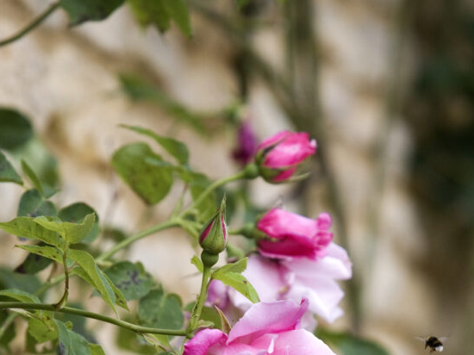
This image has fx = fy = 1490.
**Question:** I want to know how far the green stem at 172,222 is from the camera. Report lengths in cm. Reply in plain English.
**Answer:** The picture puts the green stem at 172,222 at a depth of 67.4 centimetres.

**Question:** How far is the green stem at 172,222 from the spot at 114,109, in cm? Reply in plain English.
**Answer:** The distance of the green stem at 172,222 from the spot at 114,109 is about 35.5 centimetres.

**Question:** Estimate the distance from the camera to the spot at 288,239. Report lengths in cm. Reply in plain English.
**Answer:** The distance from the camera to the spot at 288,239 is 67.4 centimetres.

